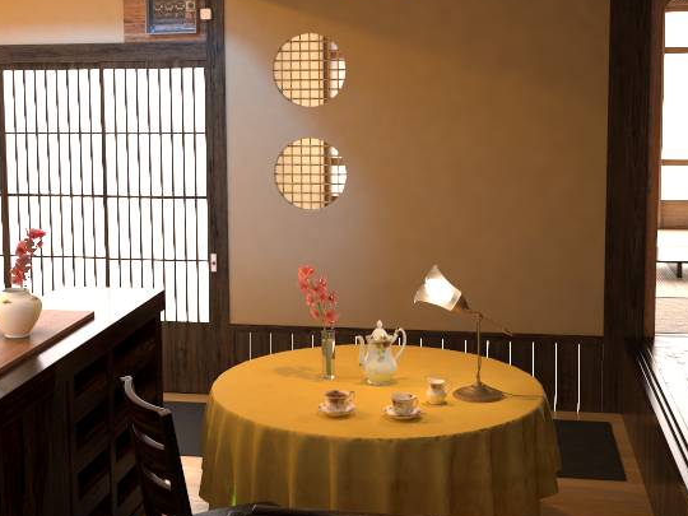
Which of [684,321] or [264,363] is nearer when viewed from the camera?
[264,363]

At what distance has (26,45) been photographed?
6600mm

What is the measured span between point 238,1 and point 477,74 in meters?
1.42

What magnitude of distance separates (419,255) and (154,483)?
128 inches

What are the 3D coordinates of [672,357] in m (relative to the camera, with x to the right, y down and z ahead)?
(1.69, 0.51, 5.97)

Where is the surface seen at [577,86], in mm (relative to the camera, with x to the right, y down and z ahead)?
(1274, -942, 6211)

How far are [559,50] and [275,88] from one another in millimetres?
1597

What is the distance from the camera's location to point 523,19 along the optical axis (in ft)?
20.3

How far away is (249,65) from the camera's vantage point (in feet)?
21.1

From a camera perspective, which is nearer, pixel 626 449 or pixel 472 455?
pixel 472 455

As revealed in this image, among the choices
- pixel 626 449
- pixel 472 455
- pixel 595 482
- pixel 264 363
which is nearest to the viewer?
pixel 472 455

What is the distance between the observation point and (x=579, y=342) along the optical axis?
6442 millimetres

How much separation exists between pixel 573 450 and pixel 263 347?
1897 millimetres

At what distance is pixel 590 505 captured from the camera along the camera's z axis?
17.0 feet

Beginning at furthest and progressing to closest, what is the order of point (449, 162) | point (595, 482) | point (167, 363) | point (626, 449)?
point (167, 363)
point (449, 162)
point (626, 449)
point (595, 482)

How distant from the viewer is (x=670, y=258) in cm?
822

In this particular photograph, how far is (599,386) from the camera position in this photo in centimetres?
647

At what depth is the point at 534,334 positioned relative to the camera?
647 cm

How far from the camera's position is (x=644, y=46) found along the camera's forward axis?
6120 millimetres

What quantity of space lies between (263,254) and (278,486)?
2707mm

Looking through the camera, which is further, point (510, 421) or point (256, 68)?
point (256, 68)

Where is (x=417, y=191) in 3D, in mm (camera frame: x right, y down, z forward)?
(414, -378, 6433)

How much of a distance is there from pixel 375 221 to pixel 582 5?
1.64m
